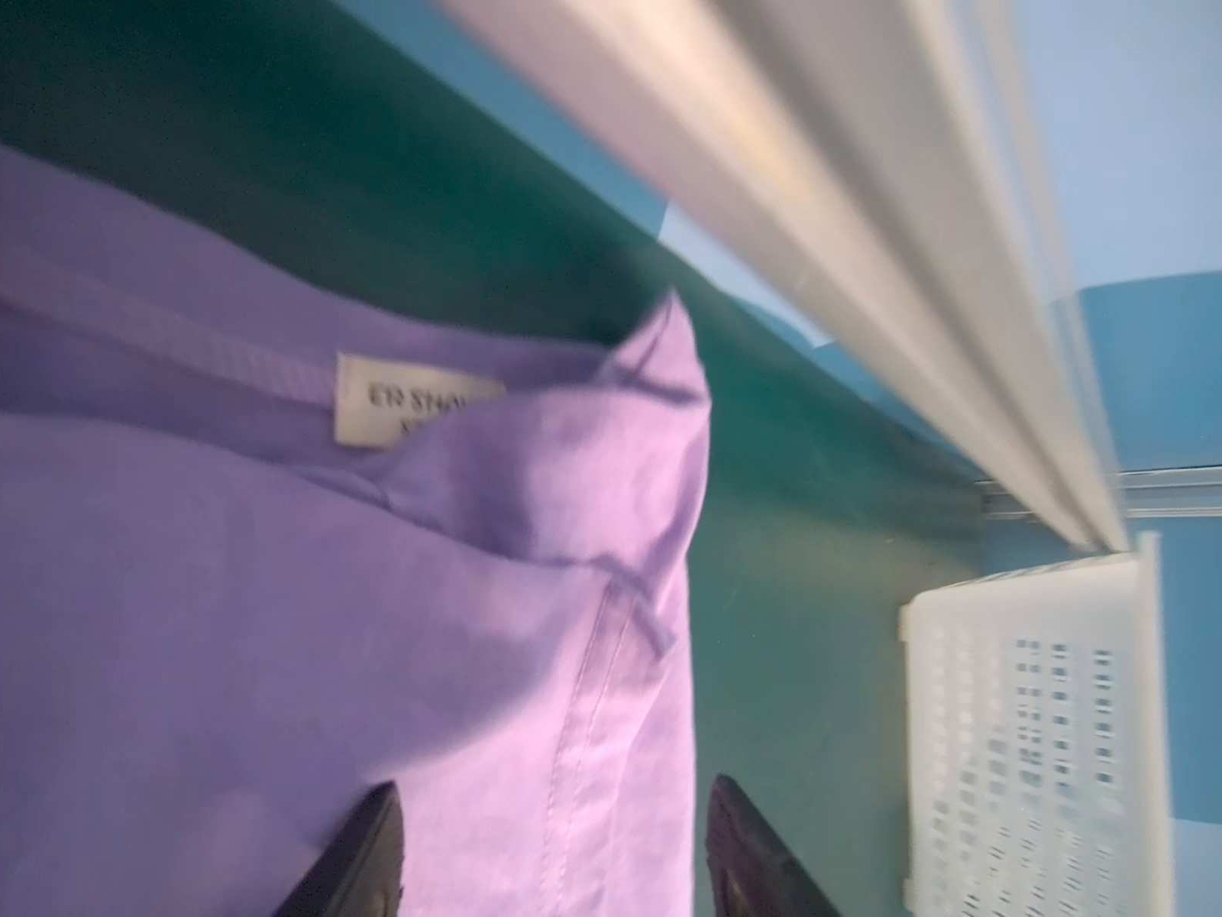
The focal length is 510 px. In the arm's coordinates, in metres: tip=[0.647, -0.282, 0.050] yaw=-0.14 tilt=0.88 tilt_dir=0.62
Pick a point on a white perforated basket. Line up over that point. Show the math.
White perforated basket: pixel (1022, 713)
Spot straight below the gripper: (485, 752)
Offset right in the picture ~ 0.289 m
Offset up in the picture ~ -0.038 m (measured parallel to the ground, though from here the point appears above the landing spot)
Picture right, in the arm's axes = (cos(yaw), sin(yaw)) = (cos(-0.14), sin(-0.14)) = (0.990, -0.140)
Picture up, in the arm's axes = (-sin(yaw), cos(yaw)) = (0.140, 0.990)
Move = offset right * picture right + offset up * picture up = 0.289 * (0.990, -0.140) + (-0.038) * (0.140, 0.990) = (0.281, -0.078) m
Goal = tip + move = (0.647, -0.282) + (0.281, -0.078) = (0.928, -0.360) m
Distance to move = sqrt(0.281**2 + (-0.078)**2) = 0.292 m
Lined up to begin with (within 0.02 m)? 0.292 >= 0.02, so no
